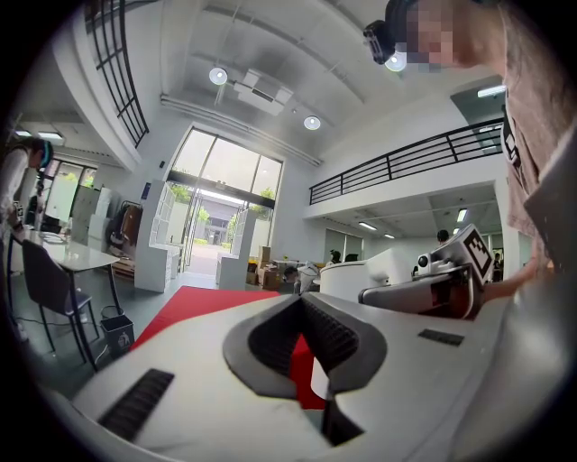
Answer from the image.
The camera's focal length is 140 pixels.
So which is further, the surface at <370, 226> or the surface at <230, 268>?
surface at <370, 226>
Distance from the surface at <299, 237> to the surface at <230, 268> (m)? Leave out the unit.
2.56
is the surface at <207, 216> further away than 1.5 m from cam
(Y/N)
Y
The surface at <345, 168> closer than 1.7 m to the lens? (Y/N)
N
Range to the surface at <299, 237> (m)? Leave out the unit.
4.60
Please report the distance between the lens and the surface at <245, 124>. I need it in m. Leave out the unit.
3.29
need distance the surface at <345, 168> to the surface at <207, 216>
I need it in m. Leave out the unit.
4.32
